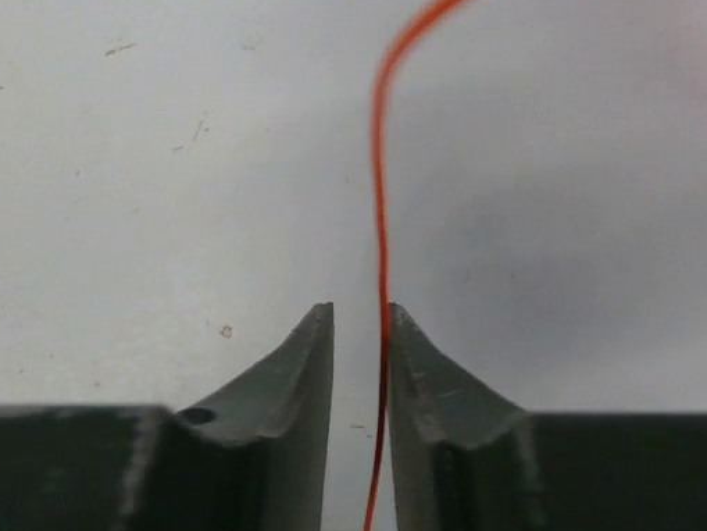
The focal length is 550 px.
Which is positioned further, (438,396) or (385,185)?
(385,185)

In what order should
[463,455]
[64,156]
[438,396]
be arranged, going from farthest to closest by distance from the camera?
1. [64,156]
2. [438,396]
3. [463,455]

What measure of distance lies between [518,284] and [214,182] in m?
0.114

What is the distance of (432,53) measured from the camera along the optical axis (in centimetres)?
19.4

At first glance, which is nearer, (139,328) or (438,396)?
(438,396)

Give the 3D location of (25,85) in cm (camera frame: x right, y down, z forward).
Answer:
(-11.1, -6.1, 18.2)

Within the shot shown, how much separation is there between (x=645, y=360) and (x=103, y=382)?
195 millimetres

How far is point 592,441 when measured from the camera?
0.033 metres

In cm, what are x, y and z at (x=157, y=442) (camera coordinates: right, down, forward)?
(-1.2, 1.1, 3.4)

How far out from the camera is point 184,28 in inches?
7.35

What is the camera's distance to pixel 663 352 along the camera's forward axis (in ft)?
0.663

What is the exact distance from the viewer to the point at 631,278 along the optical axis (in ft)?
0.660

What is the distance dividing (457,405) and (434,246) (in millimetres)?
119

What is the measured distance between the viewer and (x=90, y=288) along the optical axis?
18.4cm

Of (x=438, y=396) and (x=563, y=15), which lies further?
(x=563, y=15)

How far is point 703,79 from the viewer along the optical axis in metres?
0.204

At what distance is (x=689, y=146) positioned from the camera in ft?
0.667

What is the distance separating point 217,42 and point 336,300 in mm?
99

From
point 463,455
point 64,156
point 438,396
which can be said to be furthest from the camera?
point 64,156

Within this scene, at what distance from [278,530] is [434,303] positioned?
0.449ft

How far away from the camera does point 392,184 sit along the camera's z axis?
0.634 feet

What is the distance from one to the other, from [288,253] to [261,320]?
25 mm

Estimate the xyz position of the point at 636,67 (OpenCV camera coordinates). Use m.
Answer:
(0.108, -0.075, 0.201)
